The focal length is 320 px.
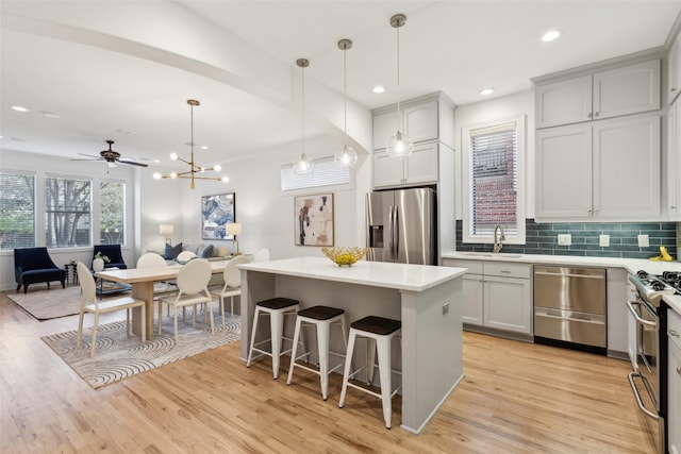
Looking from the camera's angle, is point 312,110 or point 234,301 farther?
point 234,301

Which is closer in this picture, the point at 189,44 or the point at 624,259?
the point at 189,44

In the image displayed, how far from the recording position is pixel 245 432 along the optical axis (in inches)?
79.1

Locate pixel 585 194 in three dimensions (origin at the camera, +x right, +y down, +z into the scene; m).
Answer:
(2.49, -0.34, 3.28)

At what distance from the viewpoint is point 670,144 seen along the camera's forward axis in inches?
110

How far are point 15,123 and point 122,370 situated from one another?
4479mm

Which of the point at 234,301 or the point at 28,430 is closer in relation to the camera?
the point at 28,430

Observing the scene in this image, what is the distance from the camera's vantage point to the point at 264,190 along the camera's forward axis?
675 cm

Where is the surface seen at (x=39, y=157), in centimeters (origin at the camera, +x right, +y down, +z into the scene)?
(-653, -150, 701)

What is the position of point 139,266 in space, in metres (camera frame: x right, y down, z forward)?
(-2.71, 0.53, 4.36)

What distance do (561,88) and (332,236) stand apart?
141 inches

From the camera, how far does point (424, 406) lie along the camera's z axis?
6.76ft

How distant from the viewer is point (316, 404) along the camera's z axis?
7.55 feet

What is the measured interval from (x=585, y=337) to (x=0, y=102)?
709 centimetres

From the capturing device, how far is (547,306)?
328 cm

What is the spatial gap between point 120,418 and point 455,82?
4.23m

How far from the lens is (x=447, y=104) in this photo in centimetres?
409

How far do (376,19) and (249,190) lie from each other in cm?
516

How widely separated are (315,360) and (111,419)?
1.52 metres

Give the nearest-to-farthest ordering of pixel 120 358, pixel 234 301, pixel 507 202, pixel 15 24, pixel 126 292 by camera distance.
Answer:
pixel 15 24
pixel 120 358
pixel 507 202
pixel 234 301
pixel 126 292

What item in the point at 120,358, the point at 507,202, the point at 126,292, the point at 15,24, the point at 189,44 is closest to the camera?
the point at 15,24

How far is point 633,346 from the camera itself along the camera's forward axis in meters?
2.58

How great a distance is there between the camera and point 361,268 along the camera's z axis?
2.71m
